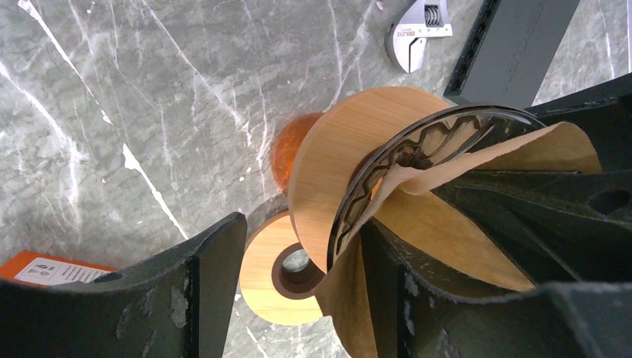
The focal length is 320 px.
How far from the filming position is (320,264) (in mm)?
181

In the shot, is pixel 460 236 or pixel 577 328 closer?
pixel 577 328

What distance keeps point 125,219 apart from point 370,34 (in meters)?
0.277

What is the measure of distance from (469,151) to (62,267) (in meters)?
0.297

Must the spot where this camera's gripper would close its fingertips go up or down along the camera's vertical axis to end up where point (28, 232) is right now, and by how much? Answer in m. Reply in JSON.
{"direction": "down", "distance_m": 0.023}

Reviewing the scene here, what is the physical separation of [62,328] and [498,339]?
0.202 ft

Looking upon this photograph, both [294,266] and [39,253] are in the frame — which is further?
[294,266]

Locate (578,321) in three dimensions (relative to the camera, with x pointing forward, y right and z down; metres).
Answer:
(0.032, 0.026, 0.014)

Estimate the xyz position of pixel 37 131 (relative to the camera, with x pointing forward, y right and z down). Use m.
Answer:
(0.238, -0.208, -0.037)

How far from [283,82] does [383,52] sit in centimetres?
10.5

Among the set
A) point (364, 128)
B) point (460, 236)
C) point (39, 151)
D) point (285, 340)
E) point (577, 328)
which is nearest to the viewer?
point (577, 328)

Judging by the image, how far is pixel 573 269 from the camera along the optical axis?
0.111m

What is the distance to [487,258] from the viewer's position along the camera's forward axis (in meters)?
0.134

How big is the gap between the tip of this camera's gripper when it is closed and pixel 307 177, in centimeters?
2.6

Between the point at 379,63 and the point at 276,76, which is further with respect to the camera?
the point at 379,63

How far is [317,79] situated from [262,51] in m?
0.055

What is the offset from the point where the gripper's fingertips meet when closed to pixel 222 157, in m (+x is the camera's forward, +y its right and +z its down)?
(0.138, -0.077, -0.038)

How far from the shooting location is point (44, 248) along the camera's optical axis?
257 millimetres

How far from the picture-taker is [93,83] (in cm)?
24.2

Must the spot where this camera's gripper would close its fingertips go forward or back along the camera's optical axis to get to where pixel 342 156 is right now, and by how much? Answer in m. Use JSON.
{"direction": "forward", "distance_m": 0.020}

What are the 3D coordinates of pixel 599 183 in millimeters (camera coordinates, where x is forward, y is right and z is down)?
(95, 85, 1)

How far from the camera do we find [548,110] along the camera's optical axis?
0.451 ft

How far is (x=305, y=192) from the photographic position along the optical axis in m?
0.167

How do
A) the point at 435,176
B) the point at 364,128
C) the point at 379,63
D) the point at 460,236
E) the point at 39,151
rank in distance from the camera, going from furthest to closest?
1. the point at 379,63
2. the point at 39,151
3. the point at 364,128
4. the point at 460,236
5. the point at 435,176

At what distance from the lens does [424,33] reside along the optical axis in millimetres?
307

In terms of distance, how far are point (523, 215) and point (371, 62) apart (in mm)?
232

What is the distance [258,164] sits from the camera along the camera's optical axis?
0.982 ft
